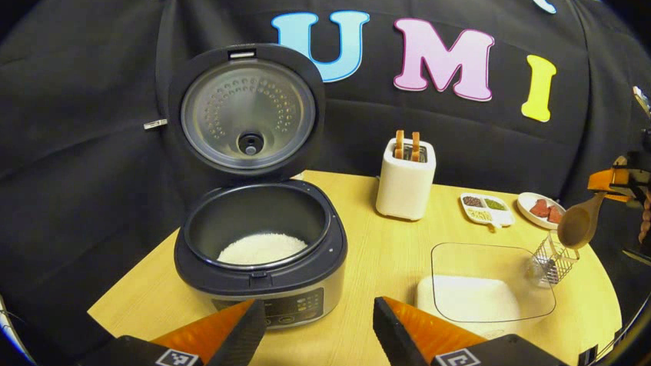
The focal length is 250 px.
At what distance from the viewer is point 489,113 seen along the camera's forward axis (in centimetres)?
66.2

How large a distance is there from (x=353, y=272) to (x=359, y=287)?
0.04 m

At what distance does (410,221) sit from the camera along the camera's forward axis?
567mm

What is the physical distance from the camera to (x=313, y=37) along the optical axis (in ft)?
2.24

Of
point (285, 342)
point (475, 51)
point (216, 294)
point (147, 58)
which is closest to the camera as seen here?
point (216, 294)

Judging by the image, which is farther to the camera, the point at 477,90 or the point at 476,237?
the point at 477,90

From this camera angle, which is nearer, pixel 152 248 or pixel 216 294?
pixel 216 294

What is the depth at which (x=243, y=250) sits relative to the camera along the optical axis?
0.40 metres

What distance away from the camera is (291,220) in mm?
420

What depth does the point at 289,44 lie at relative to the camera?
707 mm

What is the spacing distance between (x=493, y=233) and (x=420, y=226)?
0.665ft

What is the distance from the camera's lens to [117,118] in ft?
2.02

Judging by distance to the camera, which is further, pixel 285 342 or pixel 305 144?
pixel 305 144

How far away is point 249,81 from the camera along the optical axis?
0.31 m

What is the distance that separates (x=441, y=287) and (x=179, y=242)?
40.1cm

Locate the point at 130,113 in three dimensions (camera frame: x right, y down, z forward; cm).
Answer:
(-72.0, -30.4, 66.3)

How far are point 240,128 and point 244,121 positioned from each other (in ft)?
0.06

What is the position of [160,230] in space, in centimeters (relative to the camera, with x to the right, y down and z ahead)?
(-71.3, 22.5, 86.9)

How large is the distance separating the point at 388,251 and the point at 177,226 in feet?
3.09

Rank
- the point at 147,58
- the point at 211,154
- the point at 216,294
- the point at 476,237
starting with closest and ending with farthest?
the point at 216,294 → the point at 211,154 → the point at 476,237 → the point at 147,58

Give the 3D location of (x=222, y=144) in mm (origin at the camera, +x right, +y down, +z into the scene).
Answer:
(-169, -74, 374)

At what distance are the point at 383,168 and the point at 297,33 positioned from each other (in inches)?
23.58

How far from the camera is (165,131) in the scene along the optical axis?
2.737 ft
